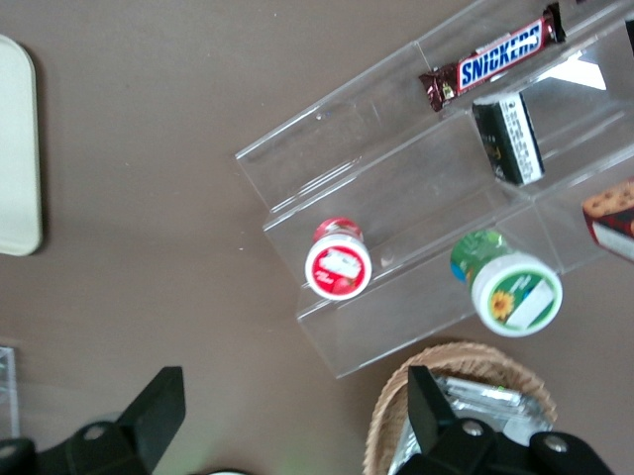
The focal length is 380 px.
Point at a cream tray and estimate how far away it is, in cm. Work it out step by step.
Pixel: (16, 149)
Edges: (22, 47), (22, 255)
Size in the image = 255 - 47 = 208 px
Physical size: about 25.9 cm
Distance = focal length * physical size / size in the image = 380 * 25.9 / 208 = 47.3 cm
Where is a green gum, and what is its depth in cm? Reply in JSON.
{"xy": [515, 294], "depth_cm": 25.3}
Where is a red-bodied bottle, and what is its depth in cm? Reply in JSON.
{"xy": [338, 270], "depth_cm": 31.9}
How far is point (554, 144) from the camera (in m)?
0.41
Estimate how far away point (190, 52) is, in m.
0.43
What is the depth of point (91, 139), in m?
0.47
